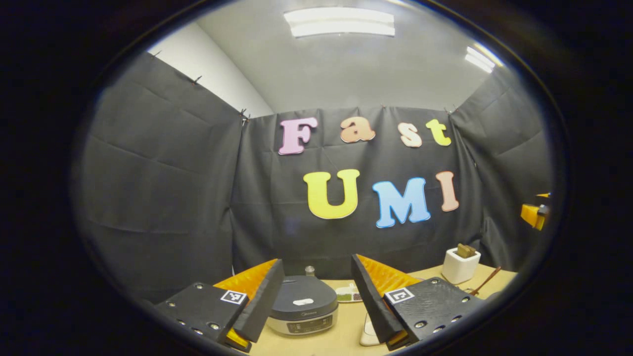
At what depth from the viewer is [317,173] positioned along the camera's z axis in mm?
996

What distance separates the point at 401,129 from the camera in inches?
39.93

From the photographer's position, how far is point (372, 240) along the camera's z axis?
80.6 centimetres

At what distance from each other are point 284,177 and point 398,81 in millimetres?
2416

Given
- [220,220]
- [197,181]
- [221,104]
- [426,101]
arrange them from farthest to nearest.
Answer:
[426,101], [221,104], [220,220], [197,181]

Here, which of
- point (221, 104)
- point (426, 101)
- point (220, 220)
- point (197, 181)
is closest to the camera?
point (197, 181)

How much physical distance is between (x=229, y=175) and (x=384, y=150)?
1.113 m

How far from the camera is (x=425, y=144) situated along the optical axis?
94.6 cm

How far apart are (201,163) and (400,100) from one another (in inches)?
113.15

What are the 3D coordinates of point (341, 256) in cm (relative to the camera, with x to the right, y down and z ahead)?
(14.2, 50.8, 80.4)

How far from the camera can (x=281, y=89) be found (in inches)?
94.98

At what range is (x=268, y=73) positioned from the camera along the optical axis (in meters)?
2.108

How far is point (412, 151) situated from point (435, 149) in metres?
0.220

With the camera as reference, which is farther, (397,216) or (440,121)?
(440,121)

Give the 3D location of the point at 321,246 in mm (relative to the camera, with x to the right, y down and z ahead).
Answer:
(25, 447, 843)

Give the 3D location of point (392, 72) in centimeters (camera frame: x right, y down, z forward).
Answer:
(115.7, -184.9, 168.5)

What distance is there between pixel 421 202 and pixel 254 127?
1.406 meters

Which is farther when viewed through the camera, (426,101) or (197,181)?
(426,101)

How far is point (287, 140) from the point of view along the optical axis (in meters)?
1.122

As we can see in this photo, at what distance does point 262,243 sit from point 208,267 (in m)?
0.424

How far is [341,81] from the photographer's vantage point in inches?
81.51

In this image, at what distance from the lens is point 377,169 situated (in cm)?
93.7

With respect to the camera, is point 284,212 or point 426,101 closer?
point 284,212
